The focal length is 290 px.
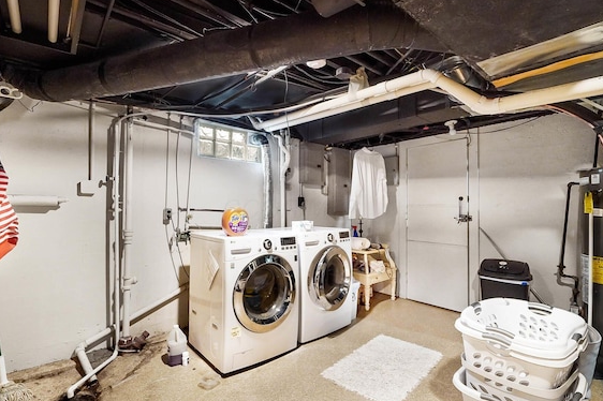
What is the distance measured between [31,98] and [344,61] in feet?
7.60

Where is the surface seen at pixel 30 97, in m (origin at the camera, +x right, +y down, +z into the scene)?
(-1.91, -0.73, 2.02)

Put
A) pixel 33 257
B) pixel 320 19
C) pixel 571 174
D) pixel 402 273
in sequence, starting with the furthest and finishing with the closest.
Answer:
1. pixel 402 273
2. pixel 571 174
3. pixel 33 257
4. pixel 320 19

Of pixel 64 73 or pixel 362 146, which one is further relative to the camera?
pixel 362 146

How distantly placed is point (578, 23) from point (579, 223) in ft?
8.35

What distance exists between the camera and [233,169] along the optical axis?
3.44 m

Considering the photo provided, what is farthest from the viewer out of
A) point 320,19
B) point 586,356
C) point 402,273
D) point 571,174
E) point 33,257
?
point 402,273

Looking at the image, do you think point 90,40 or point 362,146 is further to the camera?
point 362,146

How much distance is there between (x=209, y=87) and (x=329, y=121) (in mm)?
1517

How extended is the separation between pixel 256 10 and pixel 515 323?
8.07 feet

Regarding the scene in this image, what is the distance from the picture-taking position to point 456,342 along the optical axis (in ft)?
9.27

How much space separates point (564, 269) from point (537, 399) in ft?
7.10

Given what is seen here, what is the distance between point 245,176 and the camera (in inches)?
140

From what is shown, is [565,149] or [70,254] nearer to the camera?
[70,254]

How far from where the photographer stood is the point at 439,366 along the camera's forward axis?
2416 millimetres

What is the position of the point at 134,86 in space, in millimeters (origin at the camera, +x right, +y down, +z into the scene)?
(-1038, -707, 1809)

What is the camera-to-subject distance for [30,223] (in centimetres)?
219

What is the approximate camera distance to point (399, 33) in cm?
136

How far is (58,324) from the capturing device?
2.30 metres

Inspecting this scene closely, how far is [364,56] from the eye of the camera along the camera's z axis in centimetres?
227

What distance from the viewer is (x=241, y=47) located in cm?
153

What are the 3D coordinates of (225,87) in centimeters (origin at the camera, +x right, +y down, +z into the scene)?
(-68, -101, 265)

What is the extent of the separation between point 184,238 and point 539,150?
151 inches
